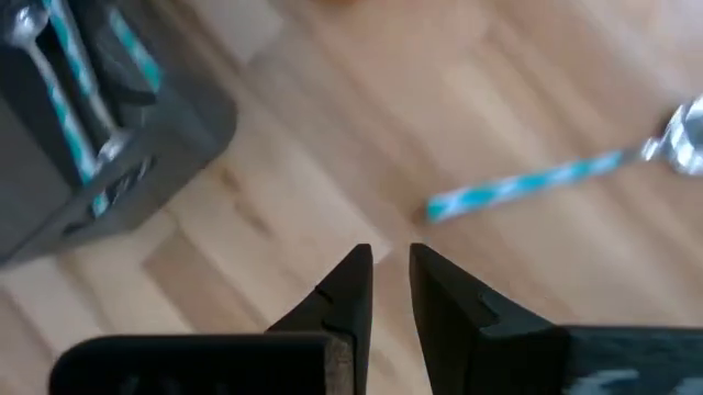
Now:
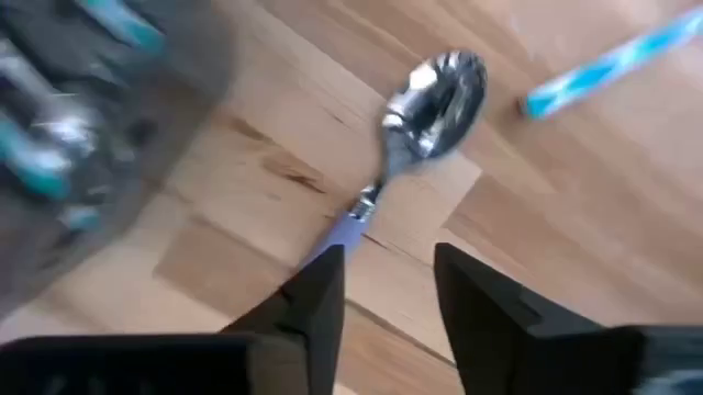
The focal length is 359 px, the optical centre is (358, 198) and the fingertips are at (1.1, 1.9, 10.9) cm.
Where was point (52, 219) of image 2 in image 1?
[84, 201]
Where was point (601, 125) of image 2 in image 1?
[490, 236]
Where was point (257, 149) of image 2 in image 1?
[233, 195]
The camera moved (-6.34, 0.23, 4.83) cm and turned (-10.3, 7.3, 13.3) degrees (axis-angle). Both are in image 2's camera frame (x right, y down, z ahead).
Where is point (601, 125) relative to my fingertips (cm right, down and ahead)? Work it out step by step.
Same point in image 1: (490, 236)
Lens distortion: small
With the camera's turn undone = (490, 236) rotated by (10.3, -7.3, -13.3) degrees = (438, 146)
Parallax in x = 438 − 601 = -163 px
Pixels from centre = 438 − 358 = 80 px
Depth = (focal length × move right − pixels from centre × move ahead) ÷ parallax = (359 × (-6.34) − 80 × 4.83) ÷ (-163) = (-2276.06 − 386.4) ÷ (-163) = -2662.46 ÷ (-163) = 16.3 cm
Right of the camera = (x − centre x) × depth ÷ focal length = (601 − 358) × 16.3 ÷ 359 = 11.0 cm
Down from the camera = (y − centre y) × depth ÷ focal length = (125 − 198) × 16.3 ÷ 359 = -3.3 cm
Offset = (right, down, depth) − fingertips = (11.0, -3.3, 16.3) − (1.1, 1.9, 10.9) = (9.9, -5.2, 5.4) cm
Between the fingers? no
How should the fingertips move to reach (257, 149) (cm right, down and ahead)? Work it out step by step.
Same point in image 1: (233, 195)
Lens distortion: small
With the camera's turn undone = (233, 195) rotated by (10.3, -7.3, -13.3) degrees = (173, 165)
Parallax in x = 173 − 257 = -84 px
Pixels from centre = 173 − 358 = -185 px
Depth = (focal length × move right − pixels from centre × move ahead) ÷ parallax = (359 × (-6.34) − (-185) × 4.83) ÷ (-84) = (-2276.06 − (-893.55)) ÷ (-84) = -1382.51 ÷ (-84) = 16.5 cm
Right of the camera = (x − centre x) × depth ÷ focal length = (257 − 358) × 16.5 ÷ 359 = -4.6 cm
Down from the camera = (y − centre y) × depth ÷ focal length = (149 − 198) × 16.5 ÷ 359 = -2.3 cm
Offset = (right, down, depth) − fingertips = (-4.6, -2.3, 16.5) − (1.1, 1.9, 10.9) = (-5.7, -4.2, 5.6) cm
Between the fingers? no
